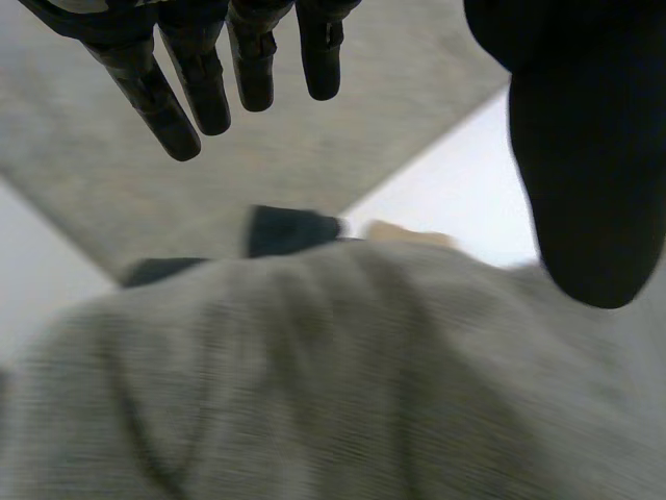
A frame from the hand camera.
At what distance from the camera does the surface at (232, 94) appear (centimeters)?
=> ~55 centimeters
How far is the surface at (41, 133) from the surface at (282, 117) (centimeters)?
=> ~30 centimeters
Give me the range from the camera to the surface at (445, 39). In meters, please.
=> ~0.59 meters
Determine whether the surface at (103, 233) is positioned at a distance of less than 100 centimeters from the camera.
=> yep
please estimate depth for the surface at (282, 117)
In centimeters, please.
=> ~57 centimeters
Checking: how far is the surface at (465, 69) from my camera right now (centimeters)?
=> ~62 centimeters
